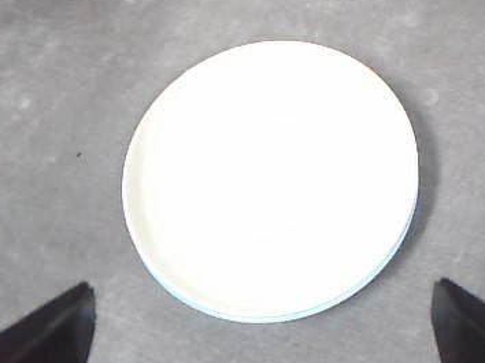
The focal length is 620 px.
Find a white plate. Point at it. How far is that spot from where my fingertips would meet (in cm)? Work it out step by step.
Where the fingertips would meet: at (268, 301), depth ≈ 12.3 cm
White plate: at (269, 177), depth ≈ 44.5 cm
Ahead = object depth - fingertip depth = 44.5 - 12.3 = 32.2 cm
Right of the fingertips ≈ 0.3 cm
Down from the fingertips ≈ -1.2 cm
Straight-line distance = √(ahead² + right² + down²) = √(32.2² + 0.3² + (-1.2)²) = 32.2 cm
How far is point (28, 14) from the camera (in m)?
0.582
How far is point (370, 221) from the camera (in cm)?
41.1
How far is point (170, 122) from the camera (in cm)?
47.7
